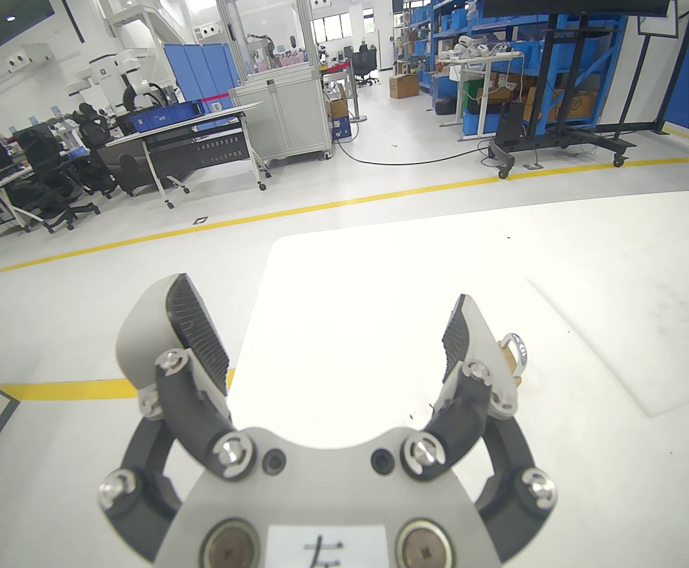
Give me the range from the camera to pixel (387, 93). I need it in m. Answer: ~5.668 m
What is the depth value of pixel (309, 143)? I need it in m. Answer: ~3.050 m
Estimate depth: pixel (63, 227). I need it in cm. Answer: ~315.2 cm
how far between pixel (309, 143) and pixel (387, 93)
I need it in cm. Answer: ~400.5 cm
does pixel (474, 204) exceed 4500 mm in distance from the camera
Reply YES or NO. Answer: NO
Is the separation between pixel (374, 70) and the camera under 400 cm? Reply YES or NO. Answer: NO
